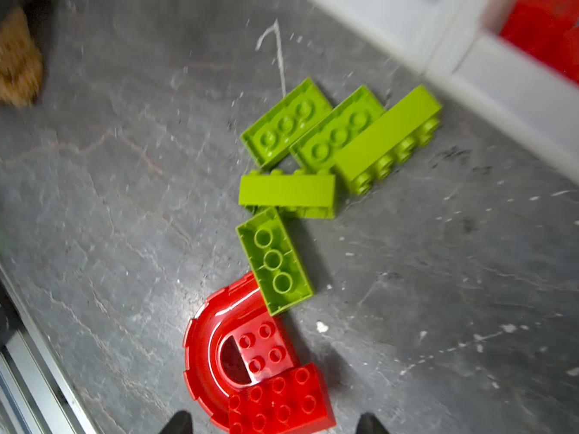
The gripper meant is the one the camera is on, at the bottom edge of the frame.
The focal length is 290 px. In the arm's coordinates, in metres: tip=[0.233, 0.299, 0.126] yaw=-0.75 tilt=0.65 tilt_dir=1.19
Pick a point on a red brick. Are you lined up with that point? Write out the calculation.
Red brick: at (283, 406)
Going straight down, the gripper lands at: (313, 365)
Error right in the image ≈ -0.016 m
Error up in the image ≈ -0.021 m
Image right, in the arm's axes = (cos(yaw), sin(yaw)) = (cos(-0.75), sin(-0.75)) = (0.732, -0.682)
Image up, in the arm's axes = (-sin(yaw), cos(yaw)) = (0.682, 0.732)
Move = error right × image right + error up × image up = -0.016 × (0.732, -0.682) + (-0.021) × (0.682, 0.732) = (-0.026, -0.004) m
Goal = tip + move = (0.233, 0.299) + (-0.026, -0.004) = (0.207, 0.295) m
Length of the move = √((-0.026)² + (-0.004)²) = 0.026 m
Lined up (within 0.02 m)? 0.026 ≥ 0.02, so no
